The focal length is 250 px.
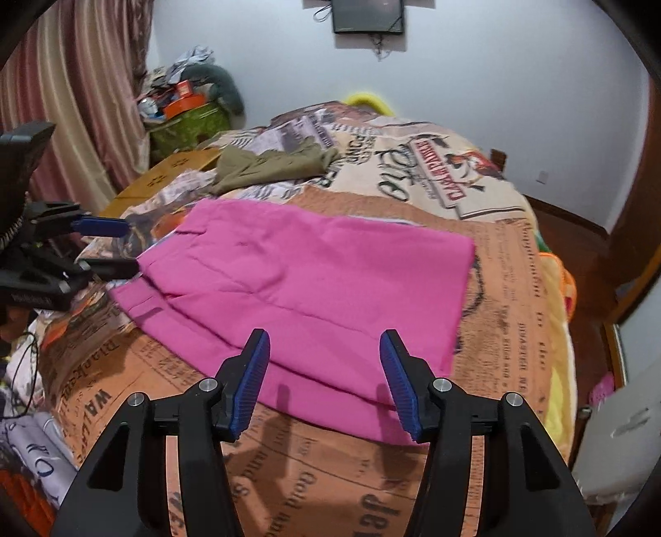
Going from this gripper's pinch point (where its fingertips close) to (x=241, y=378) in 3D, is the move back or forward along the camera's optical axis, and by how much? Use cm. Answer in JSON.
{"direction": "back", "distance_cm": 5.0}

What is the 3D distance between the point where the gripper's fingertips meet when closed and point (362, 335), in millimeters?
63

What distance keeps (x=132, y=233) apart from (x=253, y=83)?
5.107 feet

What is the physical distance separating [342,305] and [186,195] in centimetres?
48.9

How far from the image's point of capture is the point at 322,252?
0.815 ft

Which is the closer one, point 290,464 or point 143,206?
point 290,464

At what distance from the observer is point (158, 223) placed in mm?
424

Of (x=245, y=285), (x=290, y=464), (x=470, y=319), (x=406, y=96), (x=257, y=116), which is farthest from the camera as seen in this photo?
(x=257, y=116)

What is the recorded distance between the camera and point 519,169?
1.198 m

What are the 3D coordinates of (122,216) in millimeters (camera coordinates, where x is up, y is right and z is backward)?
(119, -414, -397)

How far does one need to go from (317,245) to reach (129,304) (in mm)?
193

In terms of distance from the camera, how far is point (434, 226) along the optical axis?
36.0 centimetres

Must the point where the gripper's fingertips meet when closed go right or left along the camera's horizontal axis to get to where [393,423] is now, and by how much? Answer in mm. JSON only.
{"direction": "right", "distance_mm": 44}

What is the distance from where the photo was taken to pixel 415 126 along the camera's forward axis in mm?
620

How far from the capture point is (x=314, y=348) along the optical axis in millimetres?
170

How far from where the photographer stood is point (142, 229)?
407mm

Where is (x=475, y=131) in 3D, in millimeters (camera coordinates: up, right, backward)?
(864, 924, -1165)

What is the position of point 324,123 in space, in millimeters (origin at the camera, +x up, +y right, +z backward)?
(453, 6, -670)

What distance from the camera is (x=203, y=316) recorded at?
0.589 feet

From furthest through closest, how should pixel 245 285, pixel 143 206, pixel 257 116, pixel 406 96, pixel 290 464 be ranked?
pixel 257 116 > pixel 406 96 > pixel 143 206 > pixel 245 285 > pixel 290 464

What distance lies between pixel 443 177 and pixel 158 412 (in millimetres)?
560

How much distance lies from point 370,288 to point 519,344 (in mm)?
191

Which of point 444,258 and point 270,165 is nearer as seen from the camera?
point 444,258

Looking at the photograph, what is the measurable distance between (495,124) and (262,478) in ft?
5.778

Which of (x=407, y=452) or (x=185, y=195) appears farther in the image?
(x=185, y=195)

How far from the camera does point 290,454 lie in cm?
12.1

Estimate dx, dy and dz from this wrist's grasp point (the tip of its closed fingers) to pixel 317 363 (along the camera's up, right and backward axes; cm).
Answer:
(-2.2, -0.4, -3.1)
